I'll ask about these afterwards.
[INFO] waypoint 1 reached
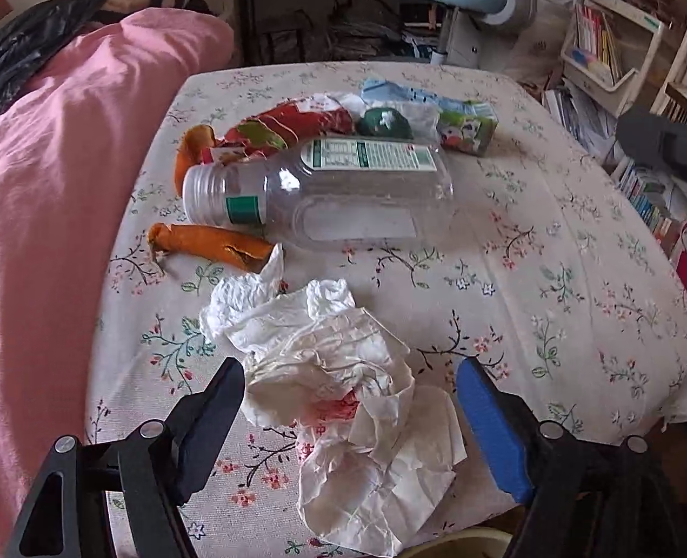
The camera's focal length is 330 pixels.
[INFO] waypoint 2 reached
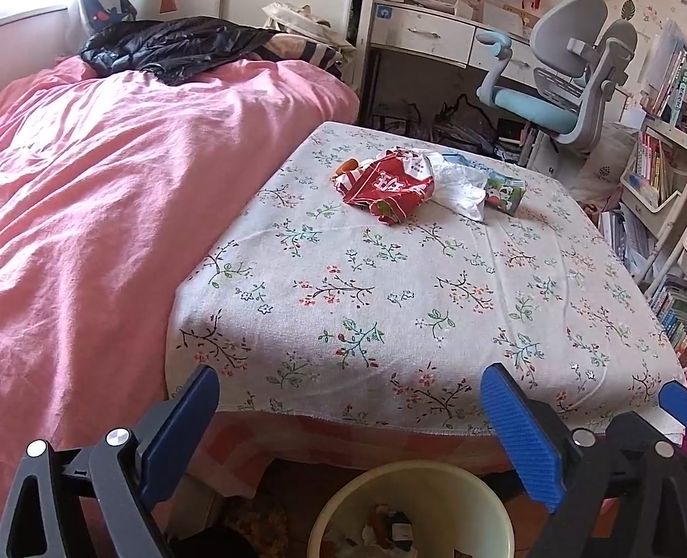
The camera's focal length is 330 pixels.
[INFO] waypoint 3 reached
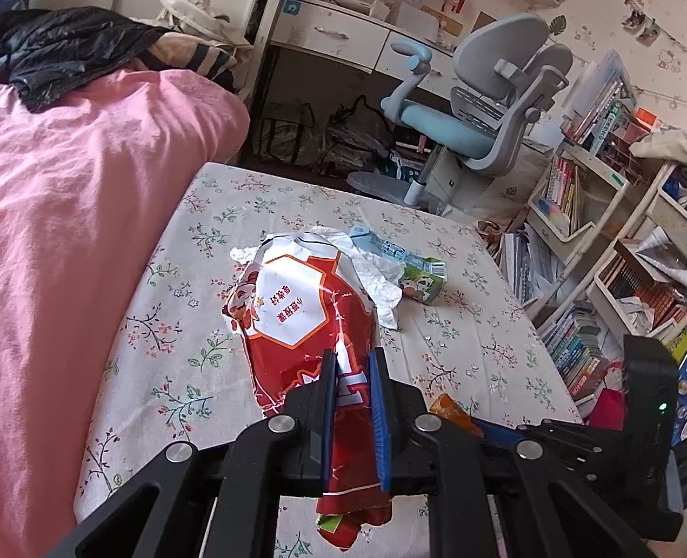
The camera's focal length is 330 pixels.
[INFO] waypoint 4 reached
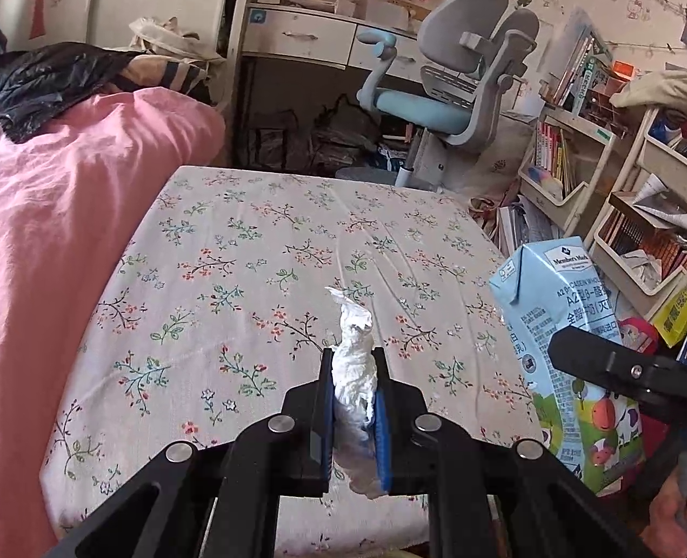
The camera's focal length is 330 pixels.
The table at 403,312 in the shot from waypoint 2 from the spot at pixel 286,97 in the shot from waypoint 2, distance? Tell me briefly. 49.3 cm or so.
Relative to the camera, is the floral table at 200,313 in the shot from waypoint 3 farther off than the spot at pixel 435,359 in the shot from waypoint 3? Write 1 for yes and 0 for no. 0
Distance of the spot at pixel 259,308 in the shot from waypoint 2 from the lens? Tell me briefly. Close to 22.4 cm.
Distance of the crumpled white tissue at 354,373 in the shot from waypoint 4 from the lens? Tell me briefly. Somewhere near 10.0 cm.
